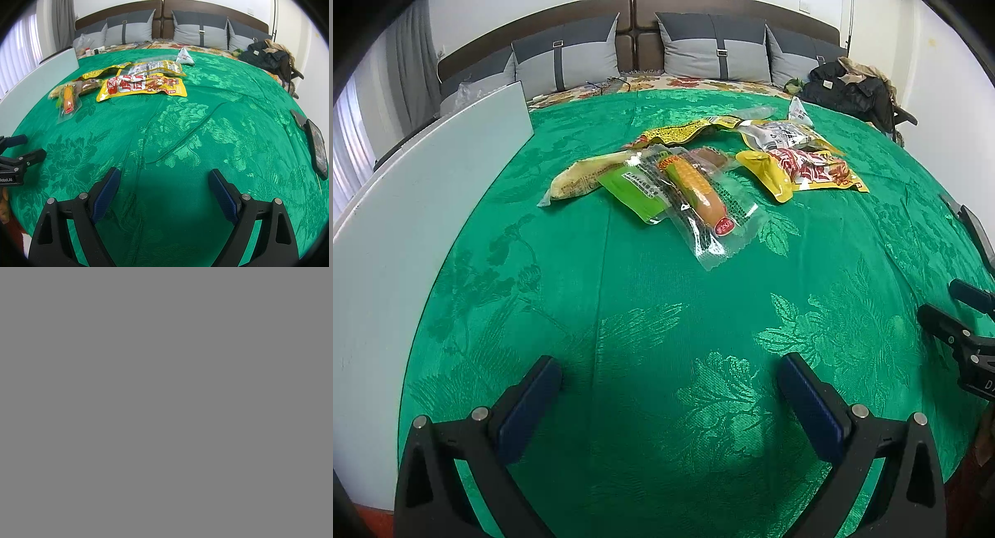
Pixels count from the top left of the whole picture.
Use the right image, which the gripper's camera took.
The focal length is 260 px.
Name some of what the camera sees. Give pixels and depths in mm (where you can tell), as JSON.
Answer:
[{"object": "beige bun packet", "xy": [581, 178], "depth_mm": 178}, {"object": "yellow-and-red bag", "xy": [808, 170], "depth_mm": 194}, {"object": "green packet", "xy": [629, 192], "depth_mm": 163}, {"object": "corn cob", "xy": [697, 194], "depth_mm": 152}, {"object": "white board", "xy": [416, 199]}, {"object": "green cloth", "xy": [664, 331], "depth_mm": 123}]

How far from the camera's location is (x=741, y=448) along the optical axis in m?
0.09

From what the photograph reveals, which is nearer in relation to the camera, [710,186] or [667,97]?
[710,186]

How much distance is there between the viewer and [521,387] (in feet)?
0.26

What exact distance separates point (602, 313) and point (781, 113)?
47.3 cm

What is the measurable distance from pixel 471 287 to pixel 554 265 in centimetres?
6.9

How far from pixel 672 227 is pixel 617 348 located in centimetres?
8.7

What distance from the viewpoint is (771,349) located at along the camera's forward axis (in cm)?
11.5

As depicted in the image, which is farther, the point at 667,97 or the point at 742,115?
the point at 667,97

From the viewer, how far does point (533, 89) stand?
2.755ft

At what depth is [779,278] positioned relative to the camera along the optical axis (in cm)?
14.0

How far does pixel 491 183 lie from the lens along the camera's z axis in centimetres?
22.4

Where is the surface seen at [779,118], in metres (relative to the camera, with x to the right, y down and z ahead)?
(0.192, -0.283, 0.336)

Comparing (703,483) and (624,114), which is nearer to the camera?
(703,483)

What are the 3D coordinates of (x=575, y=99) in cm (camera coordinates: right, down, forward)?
(-33.9, -68.4, 71.9)

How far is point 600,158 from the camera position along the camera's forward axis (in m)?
0.18

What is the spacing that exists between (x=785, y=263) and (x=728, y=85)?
1118mm

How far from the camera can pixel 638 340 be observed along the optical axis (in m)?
0.12
